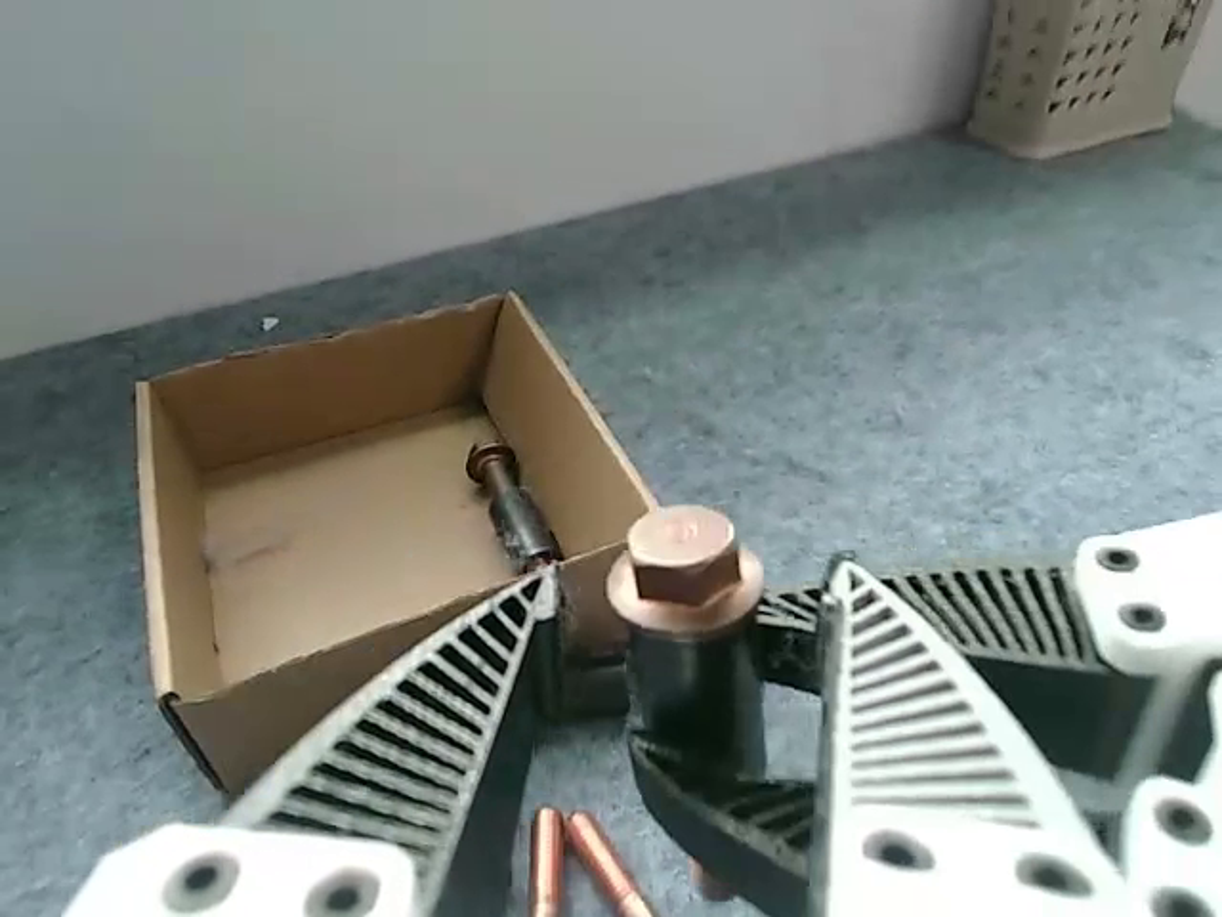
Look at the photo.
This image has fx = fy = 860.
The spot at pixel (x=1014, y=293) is 0.000m above the floor.
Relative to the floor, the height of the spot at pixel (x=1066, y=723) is 0.142m.
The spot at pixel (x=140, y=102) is 0.107m above the floor.
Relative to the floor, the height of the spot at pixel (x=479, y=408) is 0.000m.
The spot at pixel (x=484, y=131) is 0.064m above the floor.
